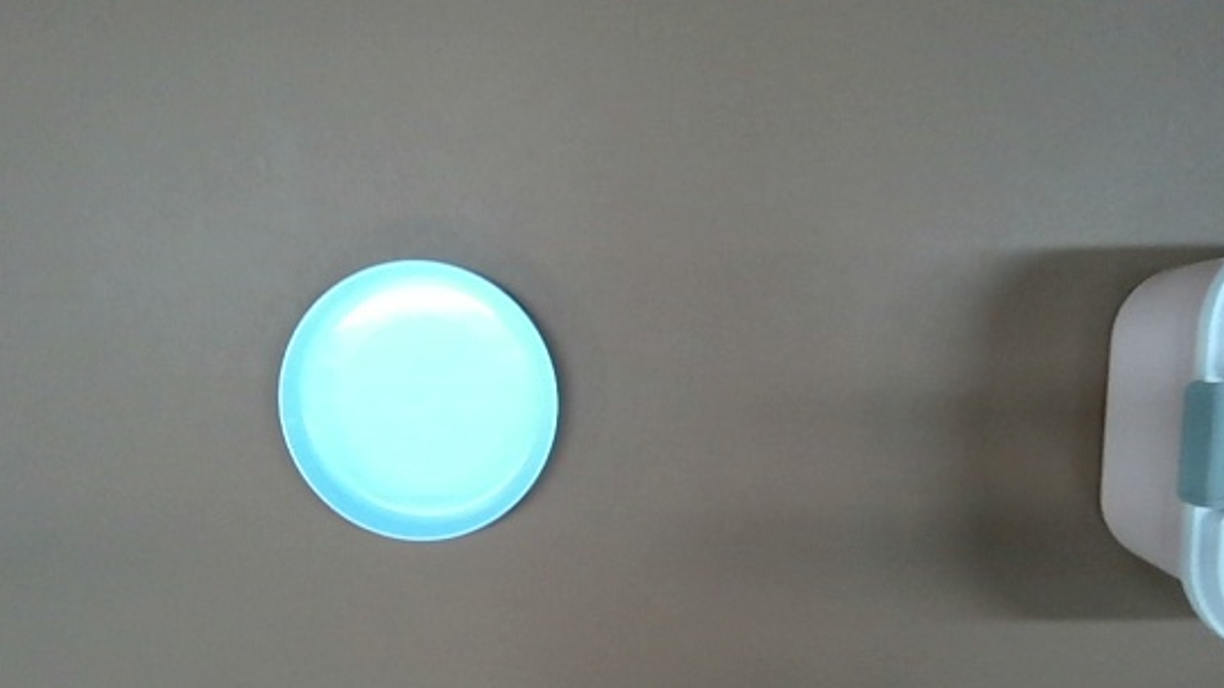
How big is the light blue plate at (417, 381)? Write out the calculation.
Physical size ≈ 18.5 cm
Opposite edges: (418, 261), (418, 539)
Size in pixels = 539 - 261 = 278 px
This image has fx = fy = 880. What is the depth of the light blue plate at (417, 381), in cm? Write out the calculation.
Distance = focal length · physical size / size in pixels = 880 · 18.5 / 278 = 58.6 cm
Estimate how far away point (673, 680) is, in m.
0.62
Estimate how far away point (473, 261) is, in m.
0.58
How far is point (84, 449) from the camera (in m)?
0.60
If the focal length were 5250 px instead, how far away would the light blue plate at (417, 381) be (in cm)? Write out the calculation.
Distance = focal length · physical size / size in pixels = 5250 · 18.5 / 278 = 349.4 cm
